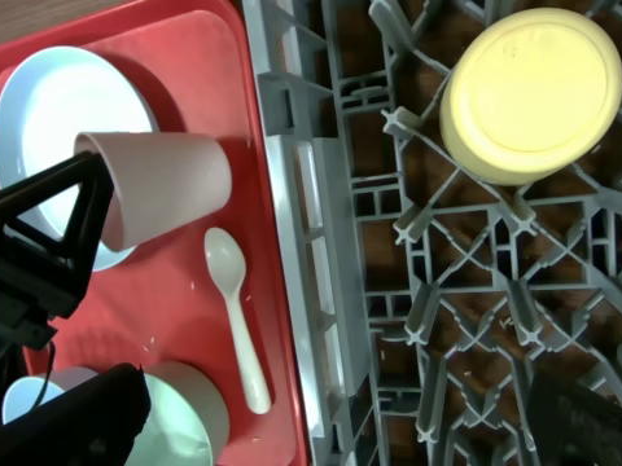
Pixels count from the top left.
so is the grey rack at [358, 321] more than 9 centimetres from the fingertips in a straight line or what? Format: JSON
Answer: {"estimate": true}
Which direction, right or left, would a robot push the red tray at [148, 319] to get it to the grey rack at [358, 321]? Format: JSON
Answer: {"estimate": "right"}
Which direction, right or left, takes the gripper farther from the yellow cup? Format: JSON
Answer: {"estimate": "left"}
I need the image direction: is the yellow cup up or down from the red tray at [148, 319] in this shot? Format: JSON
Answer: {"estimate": "up"}
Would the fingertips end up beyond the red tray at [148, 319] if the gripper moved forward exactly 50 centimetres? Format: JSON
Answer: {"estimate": true}
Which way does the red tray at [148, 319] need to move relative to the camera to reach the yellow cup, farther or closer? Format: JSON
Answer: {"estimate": "closer"}
